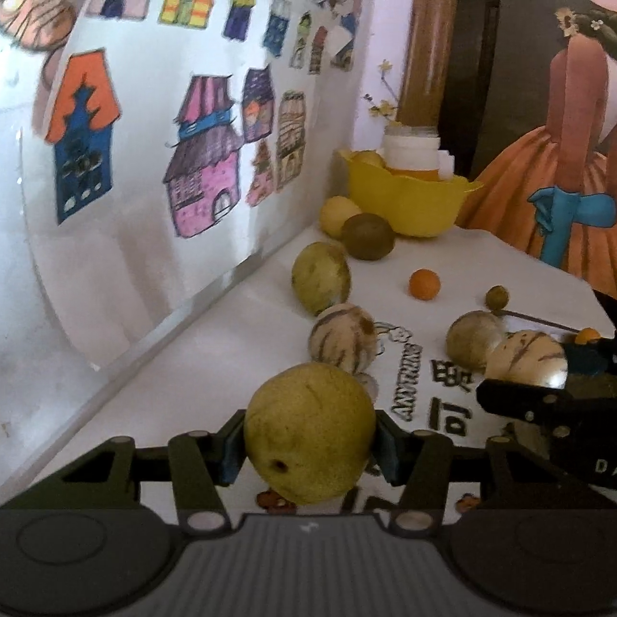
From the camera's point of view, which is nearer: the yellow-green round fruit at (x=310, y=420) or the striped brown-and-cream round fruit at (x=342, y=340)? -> the yellow-green round fruit
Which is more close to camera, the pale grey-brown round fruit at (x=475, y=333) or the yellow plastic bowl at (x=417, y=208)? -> the pale grey-brown round fruit
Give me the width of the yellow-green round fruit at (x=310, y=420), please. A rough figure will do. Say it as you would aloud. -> five centimetres
